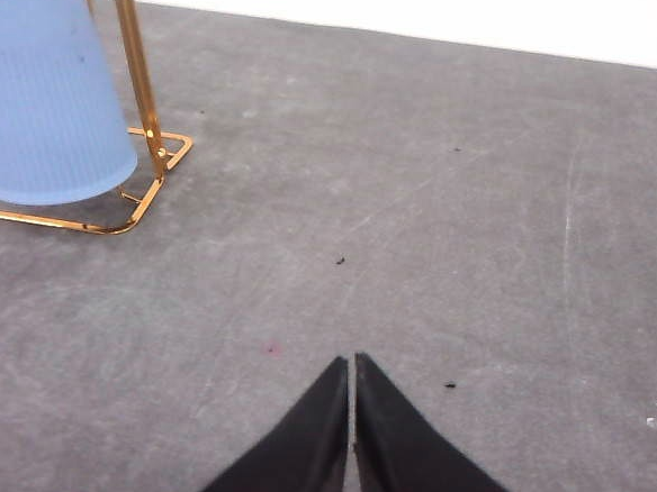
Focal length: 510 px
### Please report the distance between the lens and the rack located at x=140, y=74.
approx. 31.5 cm

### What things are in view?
There is a blue ribbed container, a copper-coloured frame, a grey surface with small dark specks, a white area behind it, and dark gripper fingers.

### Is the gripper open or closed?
The gripper looks closed or very nearly closed.

### Checking: how far is the spot located at x=43, y=96 from the rack located at x=140, y=74?
approx. 7.8 cm

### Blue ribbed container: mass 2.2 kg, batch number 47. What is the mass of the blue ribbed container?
2.2 kg

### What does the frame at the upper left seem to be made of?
It seems to be made of shiny metal.

### i need the depth for point x=430, y=41
approx. 65.2 cm

